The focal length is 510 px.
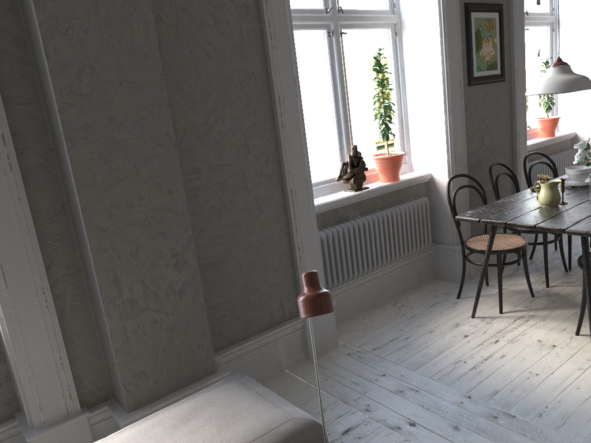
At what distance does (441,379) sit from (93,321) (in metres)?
1.84

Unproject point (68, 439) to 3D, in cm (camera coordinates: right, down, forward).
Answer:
(-113, 99, 233)

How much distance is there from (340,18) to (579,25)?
3149 mm

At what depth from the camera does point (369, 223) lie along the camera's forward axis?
12.0ft

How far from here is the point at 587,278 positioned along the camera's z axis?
2909mm

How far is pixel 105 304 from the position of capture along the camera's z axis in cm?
223

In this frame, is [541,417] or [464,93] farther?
[464,93]

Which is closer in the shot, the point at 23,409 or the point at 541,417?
the point at 23,409

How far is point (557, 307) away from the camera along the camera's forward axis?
3.52 m

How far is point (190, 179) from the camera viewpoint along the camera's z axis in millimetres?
2629

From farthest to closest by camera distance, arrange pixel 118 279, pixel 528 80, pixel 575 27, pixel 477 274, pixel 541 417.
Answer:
pixel 528 80, pixel 575 27, pixel 477 274, pixel 541 417, pixel 118 279

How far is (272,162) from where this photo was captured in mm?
2938

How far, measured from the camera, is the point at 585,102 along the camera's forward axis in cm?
546

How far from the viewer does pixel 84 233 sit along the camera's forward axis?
2.16 m

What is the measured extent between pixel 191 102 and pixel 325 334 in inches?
64.4

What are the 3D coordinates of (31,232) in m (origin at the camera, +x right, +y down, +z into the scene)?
(-1.21, 0.05, 2.16)

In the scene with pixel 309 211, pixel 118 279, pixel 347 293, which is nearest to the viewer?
pixel 118 279

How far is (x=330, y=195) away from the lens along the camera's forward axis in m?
3.64

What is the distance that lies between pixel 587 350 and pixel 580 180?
1394 mm

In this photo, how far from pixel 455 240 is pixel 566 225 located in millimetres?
1265

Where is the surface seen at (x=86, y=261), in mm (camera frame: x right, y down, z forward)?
(-1021, 177, 2256)

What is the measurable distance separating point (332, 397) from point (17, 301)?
1.61 meters

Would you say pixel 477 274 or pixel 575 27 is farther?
pixel 575 27
